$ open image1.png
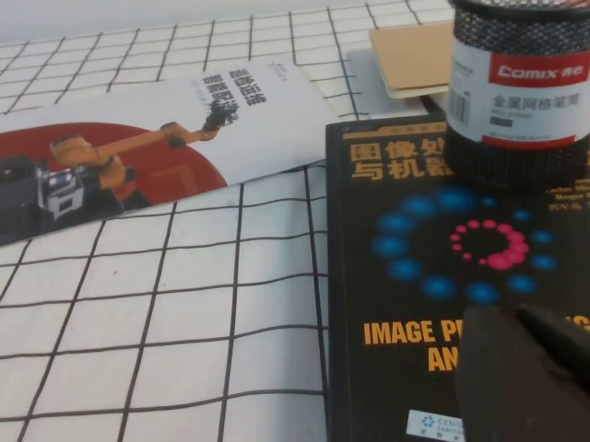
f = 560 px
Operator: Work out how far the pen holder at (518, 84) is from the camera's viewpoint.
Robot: The depth is 278 mm.
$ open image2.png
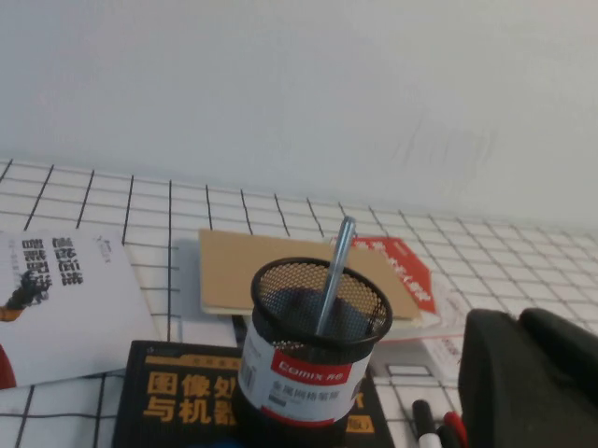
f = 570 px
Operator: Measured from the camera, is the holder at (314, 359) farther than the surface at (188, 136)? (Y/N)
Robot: N
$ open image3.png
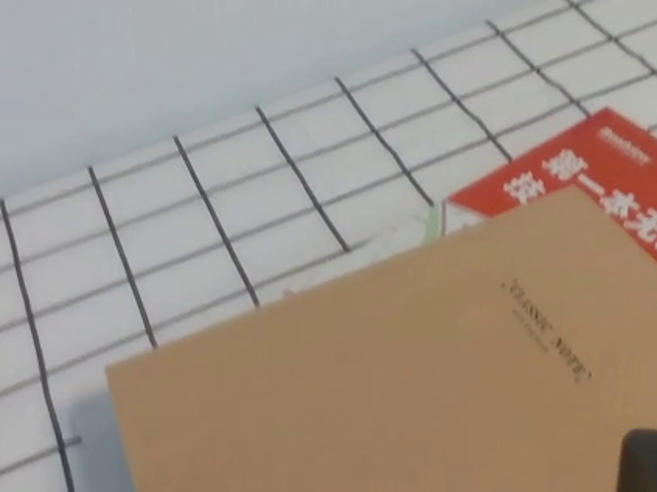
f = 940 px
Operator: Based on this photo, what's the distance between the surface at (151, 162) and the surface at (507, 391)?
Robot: The distance is about 264 mm.
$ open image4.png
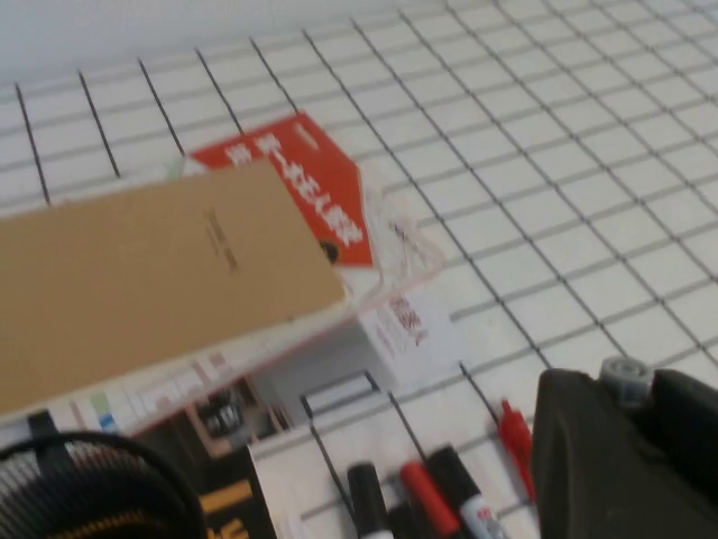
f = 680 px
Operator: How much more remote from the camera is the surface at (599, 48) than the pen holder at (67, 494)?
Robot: The surface at (599, 48) is 372 mm farther back.
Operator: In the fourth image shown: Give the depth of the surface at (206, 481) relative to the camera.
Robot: 313 mm, roughly.
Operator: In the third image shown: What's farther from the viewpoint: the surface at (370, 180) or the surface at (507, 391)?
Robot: The surface at (370, 180) is further away.
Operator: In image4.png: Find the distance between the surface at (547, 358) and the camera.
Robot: About 406 mm from the camera.
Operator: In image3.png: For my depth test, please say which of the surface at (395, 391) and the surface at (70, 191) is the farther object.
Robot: I think the surface at (70, 191).
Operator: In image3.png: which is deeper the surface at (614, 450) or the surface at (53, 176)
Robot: Looks like the surface at (53, 176).
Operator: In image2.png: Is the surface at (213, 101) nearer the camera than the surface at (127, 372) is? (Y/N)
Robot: N
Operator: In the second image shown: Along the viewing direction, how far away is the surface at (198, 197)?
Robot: Estimated at 736 mm.
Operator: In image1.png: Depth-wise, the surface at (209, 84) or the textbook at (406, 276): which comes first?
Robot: Looks like the textbook at (406, 276).
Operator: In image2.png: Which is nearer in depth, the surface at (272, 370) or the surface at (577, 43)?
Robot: It looks like the surface at (272, 370) is nearer.
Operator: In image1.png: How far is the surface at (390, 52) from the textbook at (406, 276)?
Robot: About 296 mm apart.
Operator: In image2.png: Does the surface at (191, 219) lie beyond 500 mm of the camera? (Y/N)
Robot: Y
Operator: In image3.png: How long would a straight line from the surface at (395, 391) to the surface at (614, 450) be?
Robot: About 79 mm.
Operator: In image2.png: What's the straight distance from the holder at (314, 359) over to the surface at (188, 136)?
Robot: I'd say 484 mm.
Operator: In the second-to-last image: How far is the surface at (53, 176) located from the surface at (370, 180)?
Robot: About 175 mm, straight-line.
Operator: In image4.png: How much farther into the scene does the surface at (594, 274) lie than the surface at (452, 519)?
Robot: 121 mm more distance.
